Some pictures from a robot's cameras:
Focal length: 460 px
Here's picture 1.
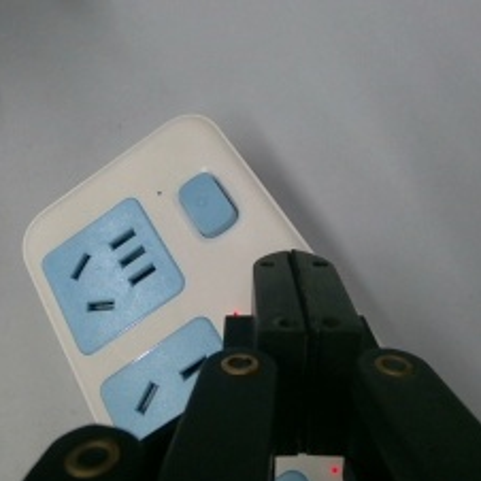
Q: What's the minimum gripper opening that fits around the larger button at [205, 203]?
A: 1.1 centimeters
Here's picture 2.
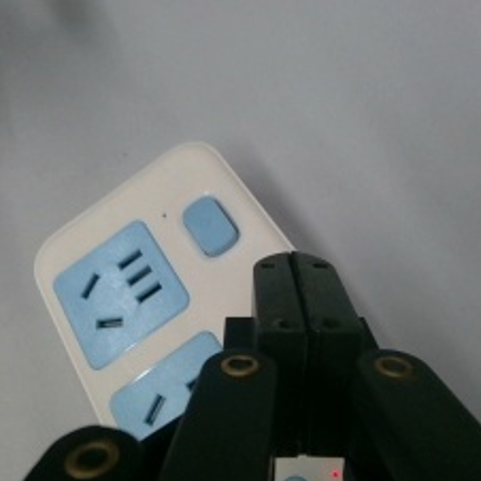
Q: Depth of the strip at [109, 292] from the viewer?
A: 13.6 centimeters
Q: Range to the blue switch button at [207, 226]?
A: 13.4 centimeters
